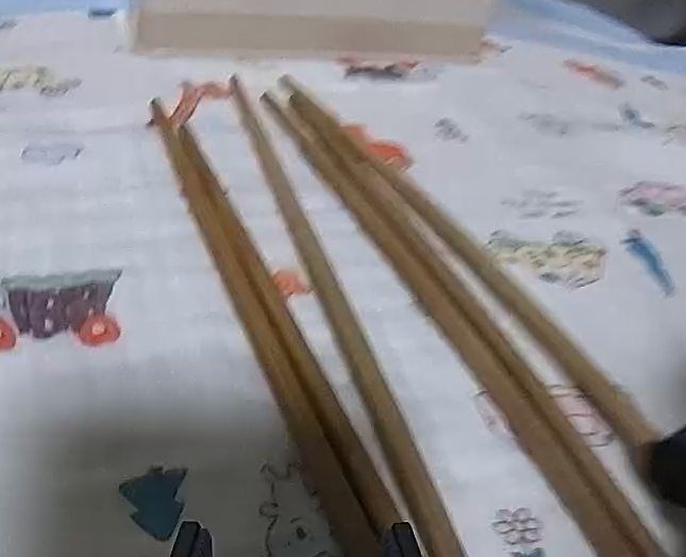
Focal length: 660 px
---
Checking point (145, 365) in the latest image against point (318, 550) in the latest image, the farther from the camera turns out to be point (145, 365) in the latest image.
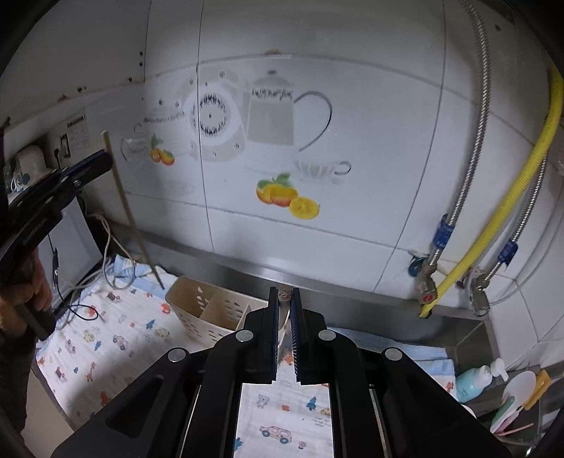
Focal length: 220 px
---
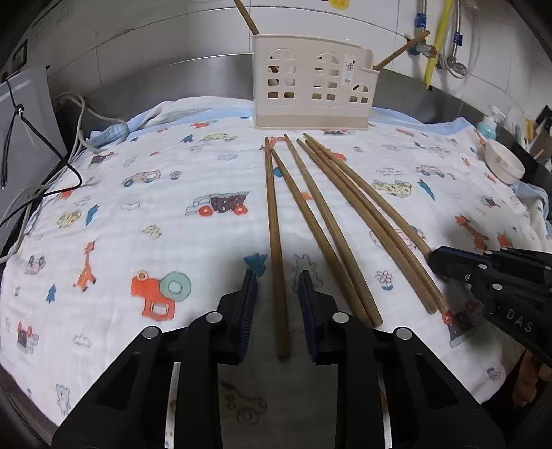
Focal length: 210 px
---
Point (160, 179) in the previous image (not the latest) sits 0.37 m from the camera.
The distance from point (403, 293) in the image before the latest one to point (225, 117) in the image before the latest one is 0.42 m.
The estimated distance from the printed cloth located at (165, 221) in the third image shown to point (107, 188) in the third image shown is 0.12 m.
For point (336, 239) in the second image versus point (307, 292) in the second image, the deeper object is point (307, 292) in the second image.
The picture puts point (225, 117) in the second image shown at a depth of 0.27 m.
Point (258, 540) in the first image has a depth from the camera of 0.13 m.
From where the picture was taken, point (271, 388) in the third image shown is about 0.08 m away.
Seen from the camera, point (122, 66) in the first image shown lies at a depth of 0.27 m.
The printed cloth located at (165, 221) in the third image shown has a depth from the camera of 0.16 m.
